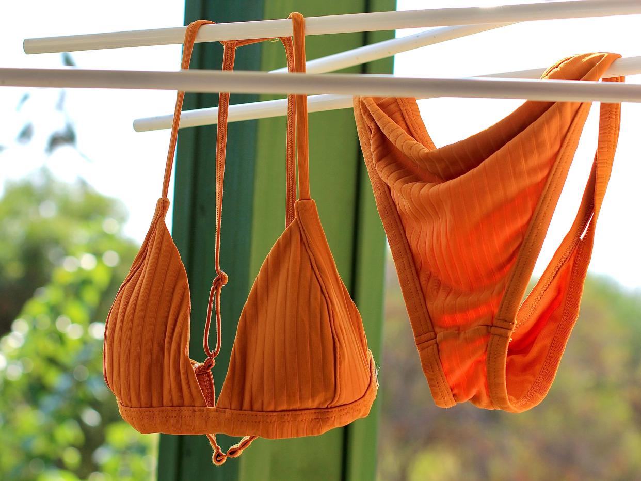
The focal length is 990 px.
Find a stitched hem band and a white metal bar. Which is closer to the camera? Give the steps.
Stitched hem band: pixel (249, 418), depth ≈ 90.9 cm
White metal bar: pixel (391, 48), depth ≈ 101.2 cm
Compare the depths: 90.9 < 101.2
Closer to the camera: stitched hem band
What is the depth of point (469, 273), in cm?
97.2
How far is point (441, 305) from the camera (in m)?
0.984
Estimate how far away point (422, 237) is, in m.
0.992
